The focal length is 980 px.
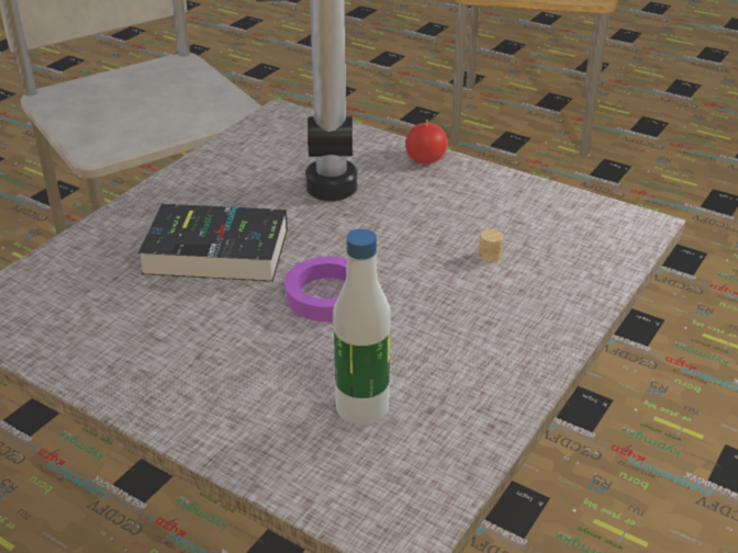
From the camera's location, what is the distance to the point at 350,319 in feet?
3.28

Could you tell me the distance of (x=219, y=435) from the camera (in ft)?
3.50

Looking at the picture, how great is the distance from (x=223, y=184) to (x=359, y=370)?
0.56 m

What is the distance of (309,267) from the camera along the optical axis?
127.9cm

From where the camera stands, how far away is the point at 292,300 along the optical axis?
1232 mm

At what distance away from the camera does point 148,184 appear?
1.49 meters

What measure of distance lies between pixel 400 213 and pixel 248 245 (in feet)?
0.81

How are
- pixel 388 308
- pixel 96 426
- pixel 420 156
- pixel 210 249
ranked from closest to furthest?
pixel 388 308, pixel 96 426, pixel 210 249, pixel 420 156

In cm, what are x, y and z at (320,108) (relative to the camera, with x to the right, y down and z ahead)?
(-6.9, -23.9, 138.4)

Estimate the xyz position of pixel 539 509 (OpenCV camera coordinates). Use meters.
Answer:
(0.316, 0.432, 1.820)

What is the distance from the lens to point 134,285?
1.29 metres

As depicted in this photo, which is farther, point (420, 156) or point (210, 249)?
point (420, 156)

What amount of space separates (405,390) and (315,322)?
16.5cm

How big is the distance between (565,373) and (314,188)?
1.619ft

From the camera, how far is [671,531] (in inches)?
70.11

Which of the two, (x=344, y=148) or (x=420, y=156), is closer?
(x=344, y=148)

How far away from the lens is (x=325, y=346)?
1189 millimetres

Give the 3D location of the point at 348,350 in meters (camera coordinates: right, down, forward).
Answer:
(-0.021, 0.078, 1.021)

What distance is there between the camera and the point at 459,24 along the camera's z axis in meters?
2.72

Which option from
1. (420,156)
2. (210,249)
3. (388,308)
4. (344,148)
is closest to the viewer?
(388,308)

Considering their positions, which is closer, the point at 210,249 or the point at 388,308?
the point at 388,308

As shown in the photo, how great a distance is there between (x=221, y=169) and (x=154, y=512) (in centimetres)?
69.0

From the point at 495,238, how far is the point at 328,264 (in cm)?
22.7
